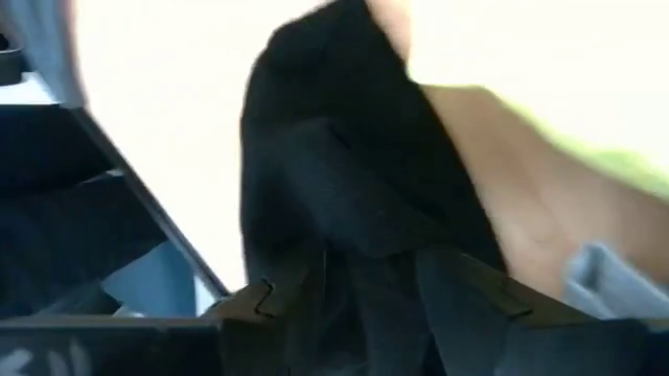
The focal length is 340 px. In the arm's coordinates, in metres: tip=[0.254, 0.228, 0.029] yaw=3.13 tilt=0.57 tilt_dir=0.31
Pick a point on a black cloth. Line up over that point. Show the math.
Black cloth: at (366, 282)
Going straight down, the gripper lands at: (367, 247)
Gap right in the image ~ 0.003 m
Gap up in the image ~ -0.010 m
Image right, in the arm's axes = (cos(yaw), sin(yaw)) = (cos(3.13), sin(3.13)) = (-1.000, 0.012)
Image up, in the arm's axes = (-sin(yaw), cos(yaw)) = (-0.012, -1.000)
Move = gap right * image right + gap up * image up = 0.003 * (-1.000, 0.012) + (-0.010) * (-0.012, -1.000) = (-0.003, 0.010) m
New position = tip + move = (0.254, 0.228) + (-0.003, 0.010) = (0.251, 0.238) m
Distance to move = sqrt((-0.003)**2 + 0.010**2) = 0.010 m
Lined up to begin with (within 0.02 m)? 0.010 < 0.02, so yes
